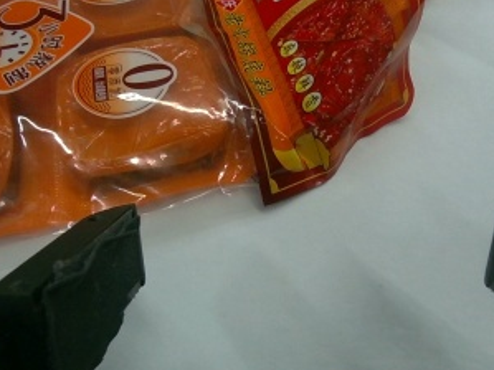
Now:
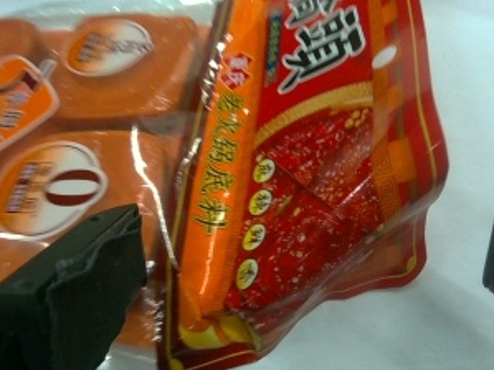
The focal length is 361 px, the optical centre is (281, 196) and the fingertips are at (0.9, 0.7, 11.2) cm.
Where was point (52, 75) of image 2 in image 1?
[70, 8]
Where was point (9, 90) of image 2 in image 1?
[34, 23]
